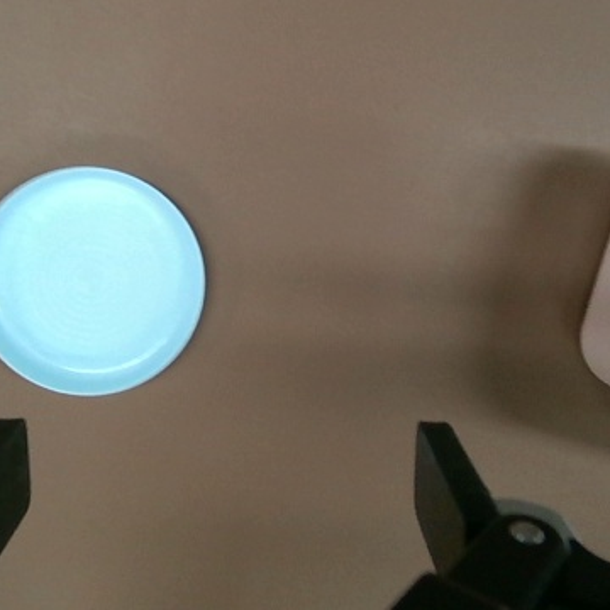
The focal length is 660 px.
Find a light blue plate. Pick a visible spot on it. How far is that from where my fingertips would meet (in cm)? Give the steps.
Where the fingertips would meet: at (221, 458), depth ≈ 16.4 cm
Light blue plate: at (85, 278), depth ≈ 54.3 cm
Forward = object depth - fingertip depth = 54.3 - 16.4 = 37.9 cm
Right of the fingertips ≈ -13.6 cm
Down from the fingertips ≈ -0.6 cm
Straight-line distance = sqrt(forward^2 + right^2 + down^2) = sqrt(37.9^2 + (-13.6)^2 + (-0.6)^2) = 40.3 cm
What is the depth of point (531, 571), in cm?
9.5
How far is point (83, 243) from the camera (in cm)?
54.2
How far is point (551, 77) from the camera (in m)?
0.58
